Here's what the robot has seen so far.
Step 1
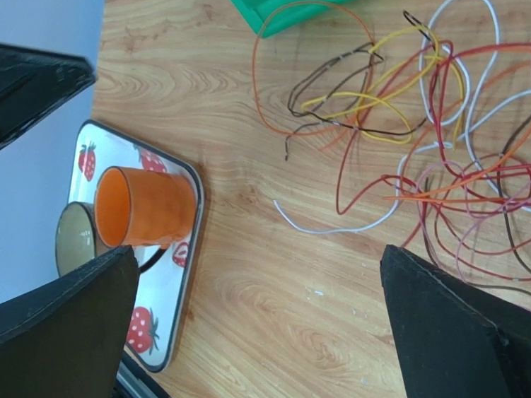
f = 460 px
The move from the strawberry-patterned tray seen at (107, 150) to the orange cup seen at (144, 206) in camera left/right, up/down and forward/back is 11 cm right, 8 cm down and 21 cm back.
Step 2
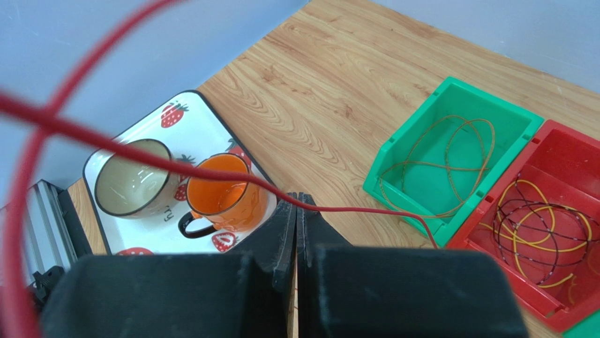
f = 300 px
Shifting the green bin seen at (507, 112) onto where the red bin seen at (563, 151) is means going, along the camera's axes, 5 cm right, 5 cm down and 2 cm back.
